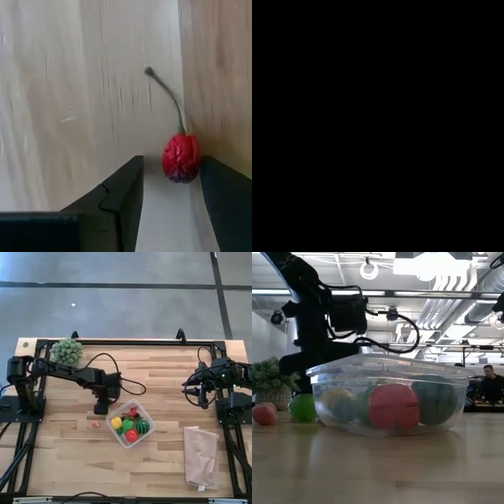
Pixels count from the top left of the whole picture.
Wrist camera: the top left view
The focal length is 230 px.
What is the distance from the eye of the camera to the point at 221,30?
98 mm

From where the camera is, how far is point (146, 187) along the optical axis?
0.114 metres

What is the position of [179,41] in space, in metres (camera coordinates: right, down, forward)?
(0.025, -0.039, 0.102)

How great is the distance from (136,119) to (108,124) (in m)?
0.014

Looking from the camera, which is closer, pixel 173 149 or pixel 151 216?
pixel 173 149

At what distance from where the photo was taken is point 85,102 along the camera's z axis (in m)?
0.111

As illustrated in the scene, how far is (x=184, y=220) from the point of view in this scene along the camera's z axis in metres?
0.114

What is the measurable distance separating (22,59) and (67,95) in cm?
2.6

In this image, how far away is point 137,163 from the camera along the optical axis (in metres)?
0.095

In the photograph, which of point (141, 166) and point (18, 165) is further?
point (18, 165)

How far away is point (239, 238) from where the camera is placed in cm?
6.6

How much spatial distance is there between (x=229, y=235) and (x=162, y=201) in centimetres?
4.5

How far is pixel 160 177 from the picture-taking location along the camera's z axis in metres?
0.111

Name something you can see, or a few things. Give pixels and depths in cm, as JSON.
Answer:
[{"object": "thin stem", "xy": [180, 122], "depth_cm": 10.6}]

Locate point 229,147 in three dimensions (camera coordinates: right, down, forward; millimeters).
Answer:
(50, 10, 105)

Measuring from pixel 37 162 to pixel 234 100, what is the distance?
101 millimetres

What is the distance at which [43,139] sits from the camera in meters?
0.117
